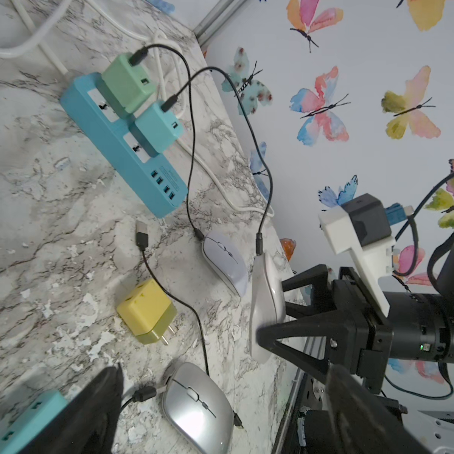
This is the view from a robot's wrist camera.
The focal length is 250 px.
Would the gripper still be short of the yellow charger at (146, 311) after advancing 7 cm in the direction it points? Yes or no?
Yes.
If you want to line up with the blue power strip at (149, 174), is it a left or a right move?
Left.
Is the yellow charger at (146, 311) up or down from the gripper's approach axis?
Down.
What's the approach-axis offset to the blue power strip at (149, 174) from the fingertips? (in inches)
Roughly 9.0 in.
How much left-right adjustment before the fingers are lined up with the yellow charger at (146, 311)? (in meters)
Left 0.068 m.
